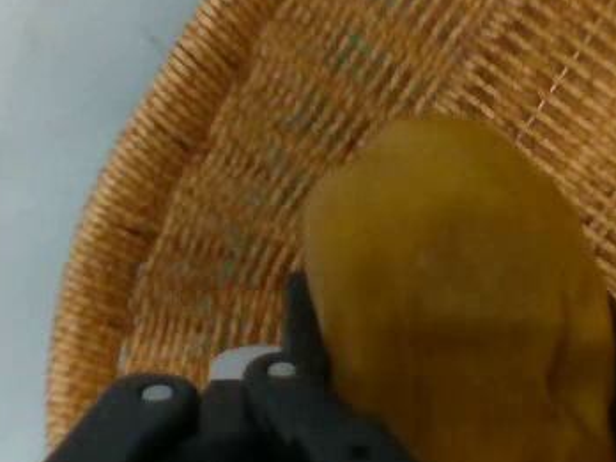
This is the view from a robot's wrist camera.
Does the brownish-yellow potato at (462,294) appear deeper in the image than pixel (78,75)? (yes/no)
No
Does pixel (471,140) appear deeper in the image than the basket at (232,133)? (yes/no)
No
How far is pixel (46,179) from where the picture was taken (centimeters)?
Approximately 36.3cm.
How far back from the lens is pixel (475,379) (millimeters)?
The depth is 152mm.
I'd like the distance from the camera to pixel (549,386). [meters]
Looks like 0.154m.
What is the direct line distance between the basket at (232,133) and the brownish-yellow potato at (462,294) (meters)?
My estimate is 0.143m.
